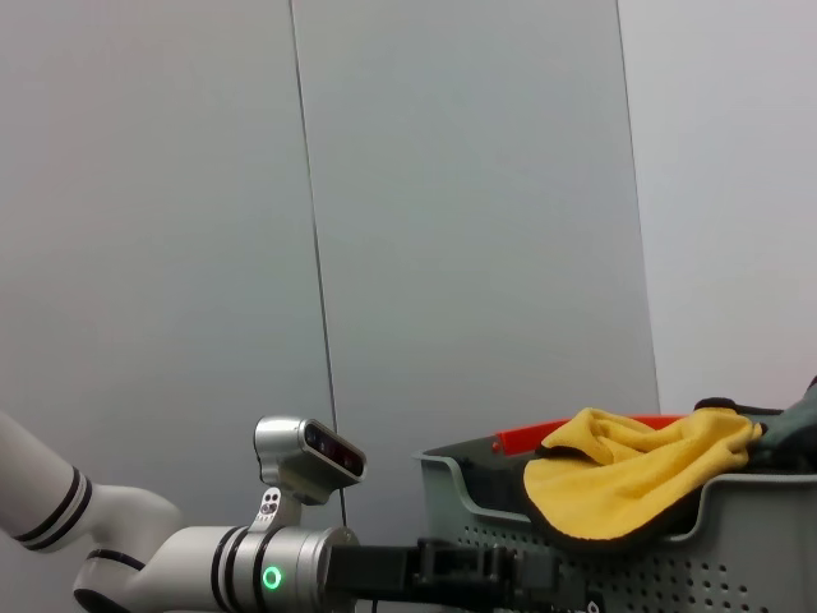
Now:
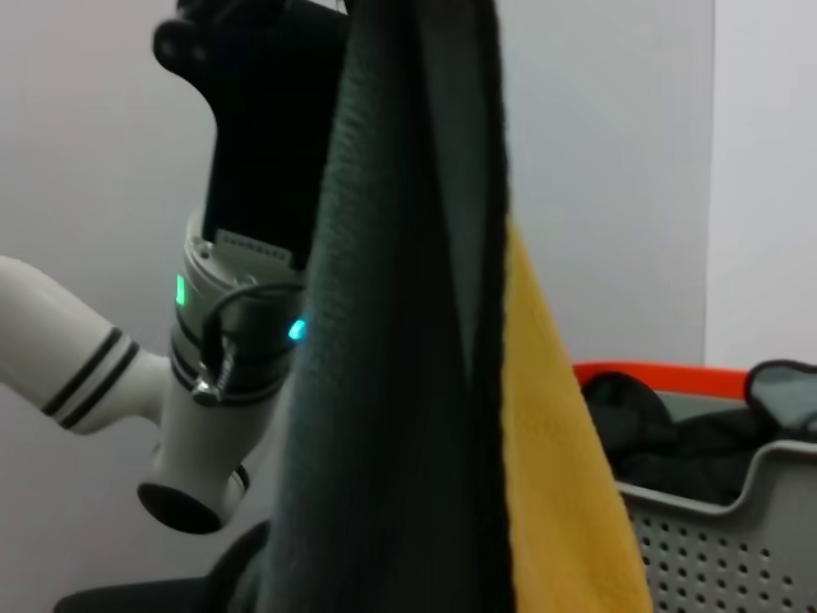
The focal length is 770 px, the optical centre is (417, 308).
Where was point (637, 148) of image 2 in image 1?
[581, 226]
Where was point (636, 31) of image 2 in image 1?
[568, 127]
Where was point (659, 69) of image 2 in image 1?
[592, 157]
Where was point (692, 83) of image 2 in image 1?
[622, 166]
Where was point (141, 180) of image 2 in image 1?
[149, 299]
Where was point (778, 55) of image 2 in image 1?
[692, 138]
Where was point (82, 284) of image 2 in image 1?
[102, 398]
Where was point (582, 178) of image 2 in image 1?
[537, 257]
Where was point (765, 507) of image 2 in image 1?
[717, 531]
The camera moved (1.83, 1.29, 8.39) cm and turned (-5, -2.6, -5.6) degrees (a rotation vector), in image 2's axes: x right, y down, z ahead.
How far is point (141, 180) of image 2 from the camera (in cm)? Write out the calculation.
Match in image 1: (149, 299)
Lens distortion: small
Without the rotation = (149, 299) rotated by (5, 2.6, 5.6) degrees = (191, 208)
Disparity in x = 191 - 141 = 50 px
Pixels from centre = 191 - 417 = -226 px
Depth = (focal length * move right - pixels from centre * move ahead) / disparity = (770 * 1.83 - (-226) * 8.39) / 50 = (1409.1 - (-1896.14)) / 50 = 3305.24 / 50 = 66.1 cm
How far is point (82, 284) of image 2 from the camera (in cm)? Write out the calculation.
Match in image 1: (102, 398)
Lens distortion: small
Without the rotation = (102, 398) rotated by (5, 2.6, 5.6) degrees = (140, 301)
Disparity in x = 140 - 82 = 58 px
Pixels from centre = 140 - 417 = -277 px
Depth = (focal length * move right - pixels from centre * move ahead) / disparity = (770 * 1.83 - (-277) * 8.39) / 58 = (1409.1 - (-2324.03)) / 58 = 3733.13 / 58 = 64.4 cm
